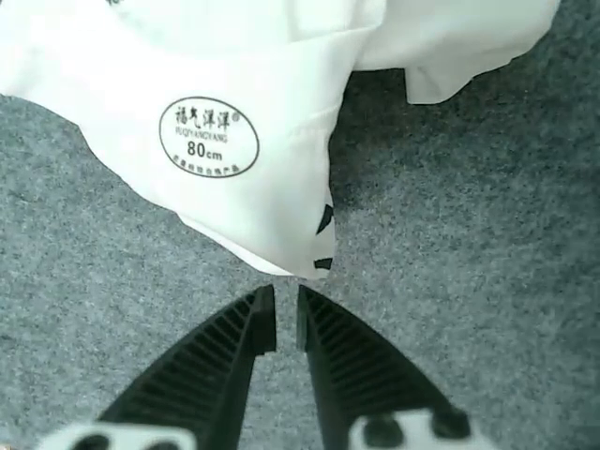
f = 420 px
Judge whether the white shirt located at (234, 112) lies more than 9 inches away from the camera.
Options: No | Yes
No
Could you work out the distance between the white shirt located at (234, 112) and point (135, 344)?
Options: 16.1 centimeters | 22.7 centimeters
16.1 centimeters
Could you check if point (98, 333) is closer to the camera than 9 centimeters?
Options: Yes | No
No
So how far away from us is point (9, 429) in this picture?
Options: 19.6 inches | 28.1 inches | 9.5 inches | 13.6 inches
9.5 inches
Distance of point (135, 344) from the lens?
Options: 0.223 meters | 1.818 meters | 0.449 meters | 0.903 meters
0.223 meters
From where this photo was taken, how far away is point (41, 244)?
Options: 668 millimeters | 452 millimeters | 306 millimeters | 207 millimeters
207 millimeters
